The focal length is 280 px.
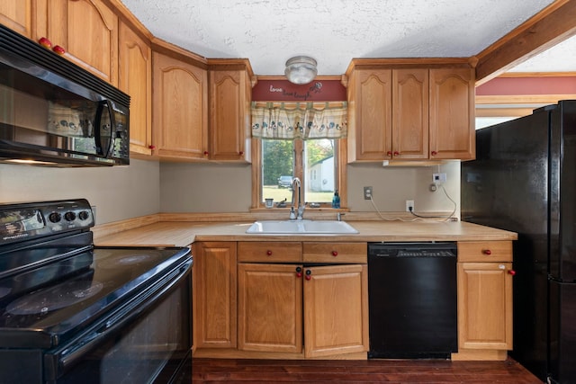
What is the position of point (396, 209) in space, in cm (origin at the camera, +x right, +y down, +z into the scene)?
(97, 15, 248)

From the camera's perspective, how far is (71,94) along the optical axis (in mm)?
1039

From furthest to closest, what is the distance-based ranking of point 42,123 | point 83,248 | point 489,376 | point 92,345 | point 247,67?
point 247,67
point 489,376
point 83,248
point 42,123
point 92,345

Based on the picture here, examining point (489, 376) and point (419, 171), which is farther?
point (419, 171)

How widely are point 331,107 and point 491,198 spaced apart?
56.0 inches

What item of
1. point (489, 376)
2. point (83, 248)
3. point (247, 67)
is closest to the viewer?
point (83, 248)

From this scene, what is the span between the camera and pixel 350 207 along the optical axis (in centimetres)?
250

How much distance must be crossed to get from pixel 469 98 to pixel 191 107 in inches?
82.9

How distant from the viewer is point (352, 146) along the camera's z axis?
230 cm

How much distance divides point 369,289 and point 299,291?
0.45 meters

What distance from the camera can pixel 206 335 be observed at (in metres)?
1.82

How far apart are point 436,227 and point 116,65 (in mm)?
2296

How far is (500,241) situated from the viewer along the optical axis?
1787 millimetres

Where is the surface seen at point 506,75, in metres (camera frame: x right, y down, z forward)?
(1.92, -1.03, 2.46)

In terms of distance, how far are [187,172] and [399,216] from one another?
192cm

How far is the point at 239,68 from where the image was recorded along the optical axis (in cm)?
216

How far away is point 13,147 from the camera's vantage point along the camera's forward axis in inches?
32.7

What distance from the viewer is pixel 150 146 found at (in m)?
1.88

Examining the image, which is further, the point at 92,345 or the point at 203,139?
the point at 203,139

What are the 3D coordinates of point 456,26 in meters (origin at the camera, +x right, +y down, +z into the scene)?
(1.05, -1.03, 1.74)

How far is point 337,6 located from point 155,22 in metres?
1.10

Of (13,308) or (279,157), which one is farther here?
(279,157)

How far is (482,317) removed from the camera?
70.6 inches
